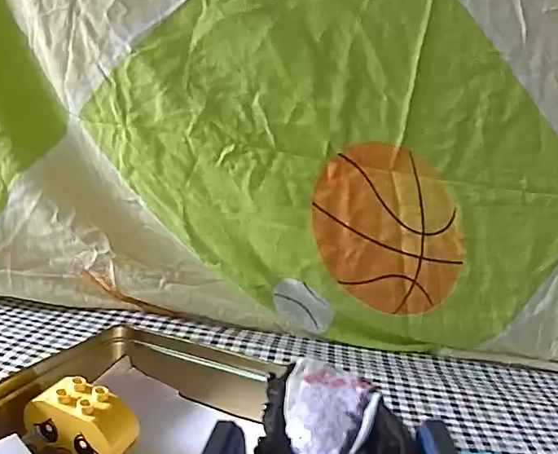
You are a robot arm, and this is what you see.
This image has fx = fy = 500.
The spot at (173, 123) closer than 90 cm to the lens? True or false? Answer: True.
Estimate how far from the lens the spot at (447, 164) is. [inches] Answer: About 17.8 in from the camera.
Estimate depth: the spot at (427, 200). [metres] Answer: Roughly 0.457 m.
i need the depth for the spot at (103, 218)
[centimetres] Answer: 48.1 cm from the camera.
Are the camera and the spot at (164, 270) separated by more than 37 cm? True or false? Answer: True.
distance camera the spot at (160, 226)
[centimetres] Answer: 47.9 cm or so.
